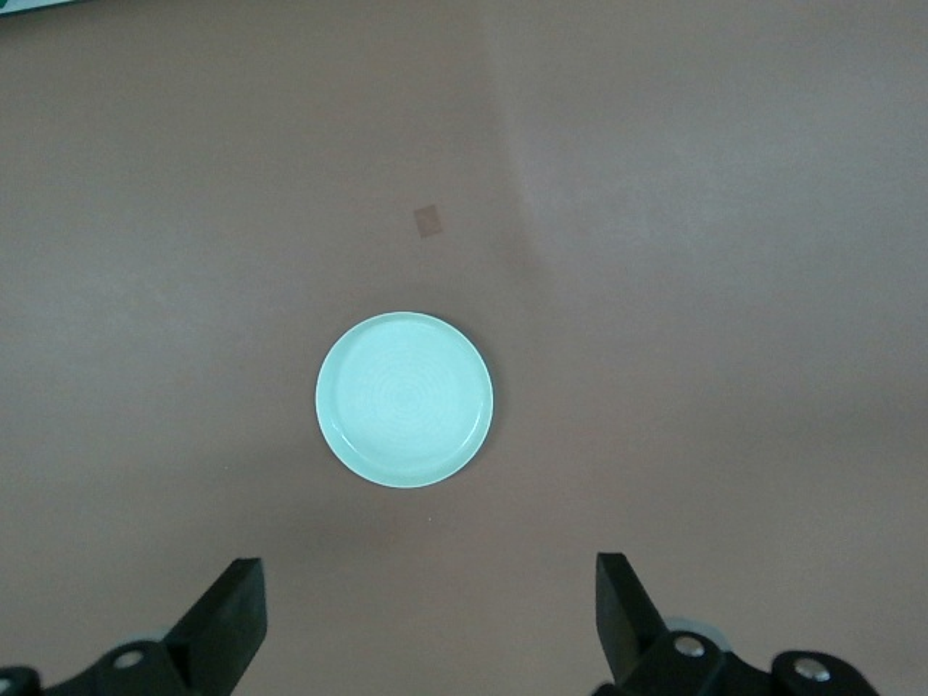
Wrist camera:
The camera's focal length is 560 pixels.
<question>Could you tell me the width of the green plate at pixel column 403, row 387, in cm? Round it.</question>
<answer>About 19 centimetres.</answer>
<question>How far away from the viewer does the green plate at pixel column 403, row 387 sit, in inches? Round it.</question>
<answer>Around 24 inches.</answer>
